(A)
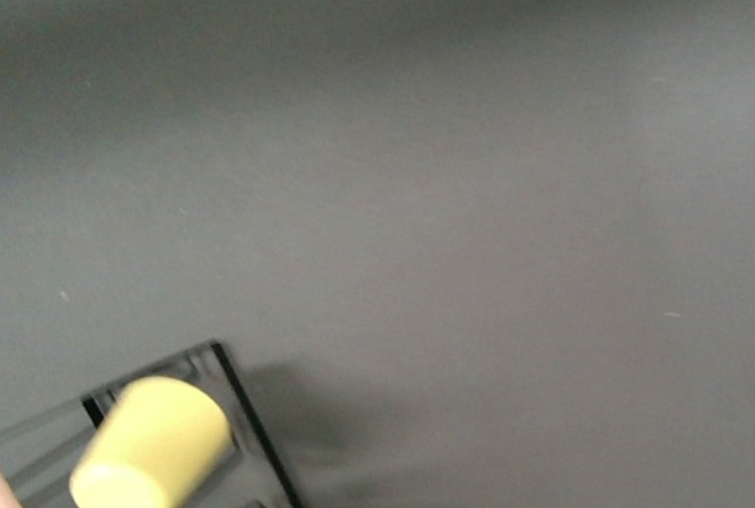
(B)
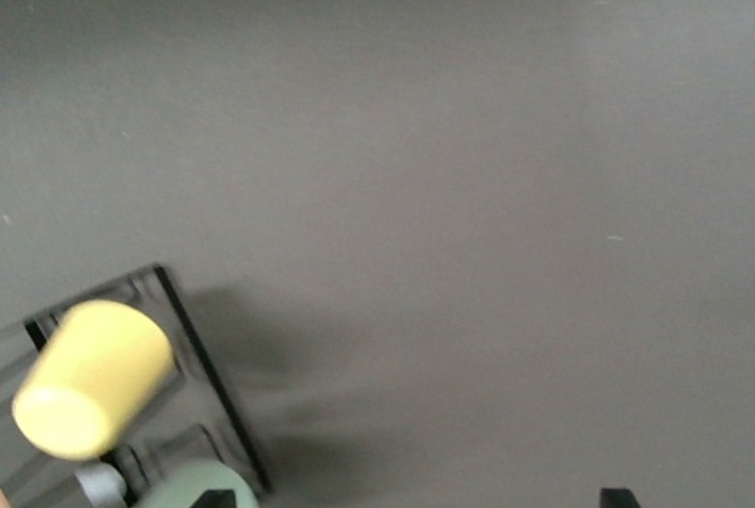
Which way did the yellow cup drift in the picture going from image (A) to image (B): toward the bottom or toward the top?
toward the top

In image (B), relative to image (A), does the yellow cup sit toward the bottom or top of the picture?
top

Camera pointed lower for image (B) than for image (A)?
yes

